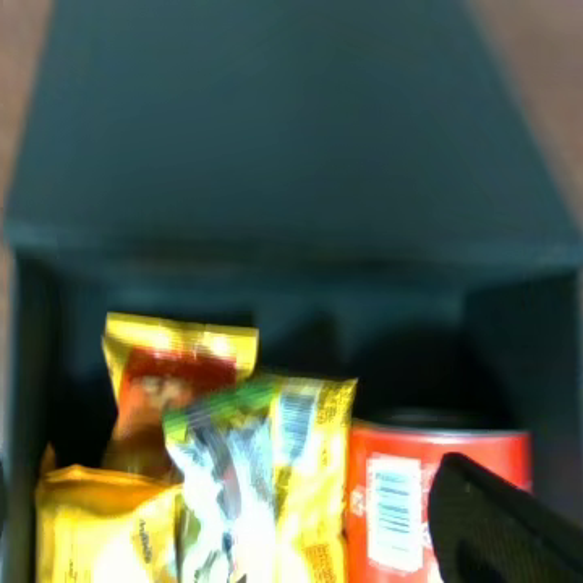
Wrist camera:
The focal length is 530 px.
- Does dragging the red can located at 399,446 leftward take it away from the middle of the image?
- no
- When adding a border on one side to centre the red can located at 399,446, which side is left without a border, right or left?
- left
